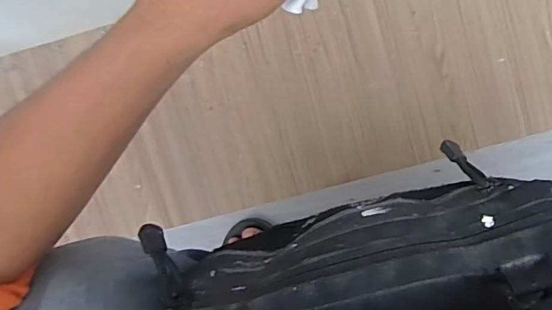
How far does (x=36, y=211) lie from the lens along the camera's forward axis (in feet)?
0.905

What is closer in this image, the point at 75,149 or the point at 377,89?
the point at 75,149

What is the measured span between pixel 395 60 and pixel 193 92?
29.1cm

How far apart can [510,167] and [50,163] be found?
1.755ft

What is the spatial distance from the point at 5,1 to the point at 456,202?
47.08 inches

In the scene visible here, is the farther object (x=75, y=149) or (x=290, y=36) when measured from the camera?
(x=290, y=36)

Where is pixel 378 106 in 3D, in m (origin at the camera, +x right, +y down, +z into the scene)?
(0.145, -0.068, 0.632)

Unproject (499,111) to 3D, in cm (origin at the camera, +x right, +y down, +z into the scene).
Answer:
(30.7, -6.0, 58.9)

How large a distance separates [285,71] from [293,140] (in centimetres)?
9.8

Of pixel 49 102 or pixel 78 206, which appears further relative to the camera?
pixel 78 206

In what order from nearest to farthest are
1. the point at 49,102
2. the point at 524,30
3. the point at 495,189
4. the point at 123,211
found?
the point at 495,189 → the point at 49,102 → the point at 524,30 → the point at 123,211

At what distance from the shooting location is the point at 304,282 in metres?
0.246

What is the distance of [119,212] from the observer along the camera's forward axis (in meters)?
0.746

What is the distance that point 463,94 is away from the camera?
0.598m

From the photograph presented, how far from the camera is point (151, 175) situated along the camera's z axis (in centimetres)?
73.3

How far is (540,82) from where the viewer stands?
570mm

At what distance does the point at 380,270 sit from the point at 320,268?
0.107 feet

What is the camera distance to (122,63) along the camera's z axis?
10.26 inches

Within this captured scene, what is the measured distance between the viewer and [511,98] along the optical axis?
22.98 inches

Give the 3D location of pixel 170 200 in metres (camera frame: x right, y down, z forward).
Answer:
(-0.147, 0.067, 0.728)

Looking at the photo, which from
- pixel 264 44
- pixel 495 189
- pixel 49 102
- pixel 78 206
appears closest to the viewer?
pixel 495 189

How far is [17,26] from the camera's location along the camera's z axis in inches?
47.07
